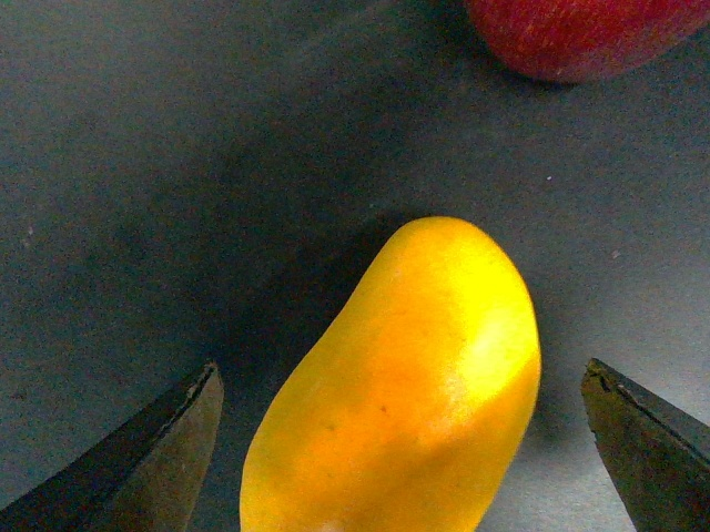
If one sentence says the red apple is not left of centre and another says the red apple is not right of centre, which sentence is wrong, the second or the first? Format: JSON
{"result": "the second"}
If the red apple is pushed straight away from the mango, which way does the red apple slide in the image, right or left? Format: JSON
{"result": "right"}
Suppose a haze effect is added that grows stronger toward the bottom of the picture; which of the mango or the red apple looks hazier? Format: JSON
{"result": "the mango"}
